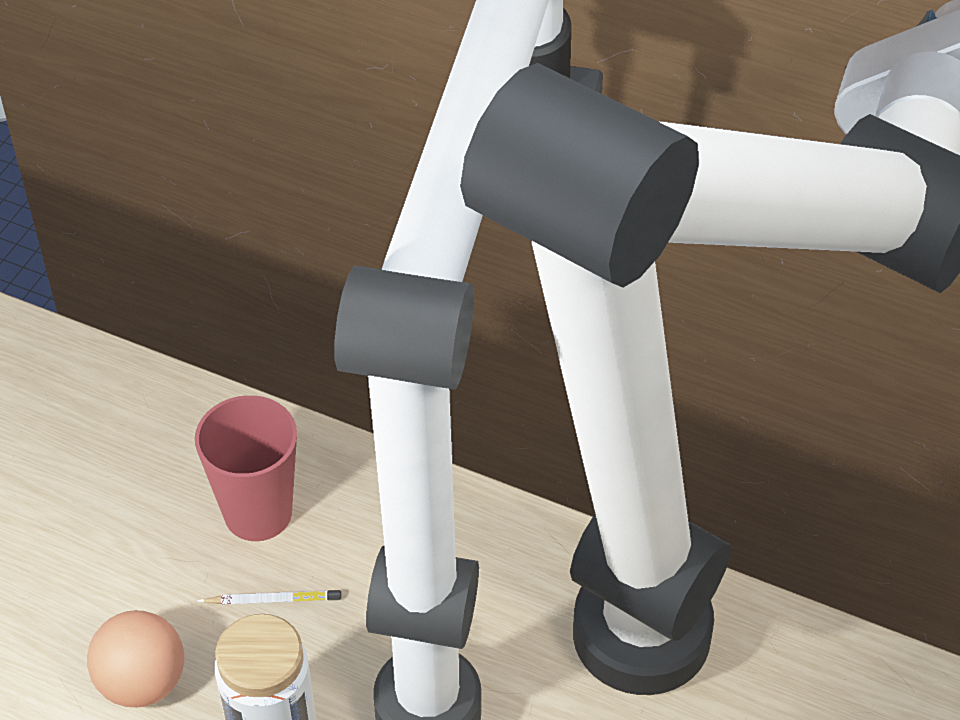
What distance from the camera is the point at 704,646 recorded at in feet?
4.440

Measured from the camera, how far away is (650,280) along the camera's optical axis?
3.134 feet

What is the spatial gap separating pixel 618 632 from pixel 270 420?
29.7 cm

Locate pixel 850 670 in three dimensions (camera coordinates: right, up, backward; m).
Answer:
(0.263, -0.220, -1.377)

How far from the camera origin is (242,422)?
4.673ft

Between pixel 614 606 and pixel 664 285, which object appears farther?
pixel 664 285

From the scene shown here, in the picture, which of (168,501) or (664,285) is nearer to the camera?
(168,501)

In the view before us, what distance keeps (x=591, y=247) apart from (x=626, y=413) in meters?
0.208

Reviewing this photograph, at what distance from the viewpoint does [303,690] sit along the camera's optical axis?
1.273m

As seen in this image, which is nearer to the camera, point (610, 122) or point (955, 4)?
point (610, 122)

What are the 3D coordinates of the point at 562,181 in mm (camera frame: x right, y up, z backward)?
(36, 79, -855)

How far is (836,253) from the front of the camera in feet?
5.223

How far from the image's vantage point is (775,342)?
5.595 feet

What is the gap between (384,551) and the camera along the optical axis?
1229 mm

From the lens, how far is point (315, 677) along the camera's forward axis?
4.509 ft

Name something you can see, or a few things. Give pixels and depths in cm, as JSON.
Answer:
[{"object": "cup", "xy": [245, 449], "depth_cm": 144.4}, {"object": "jar", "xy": [263, 671], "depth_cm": 124.7}]

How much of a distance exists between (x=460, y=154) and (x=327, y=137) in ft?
2.336

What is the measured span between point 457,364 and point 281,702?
0.356m
